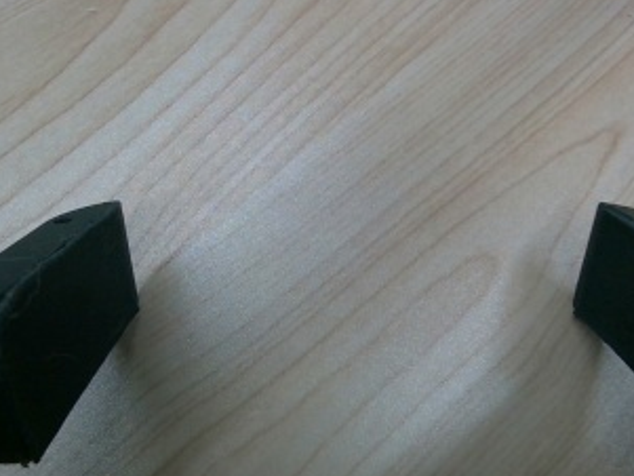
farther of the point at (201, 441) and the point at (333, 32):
The point at (333, 32)
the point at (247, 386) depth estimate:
96 mm
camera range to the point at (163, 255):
106 mm
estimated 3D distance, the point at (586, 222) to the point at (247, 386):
87 mm
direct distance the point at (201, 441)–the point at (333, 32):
109 mm
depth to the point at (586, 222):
107 mm
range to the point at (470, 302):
101 mm
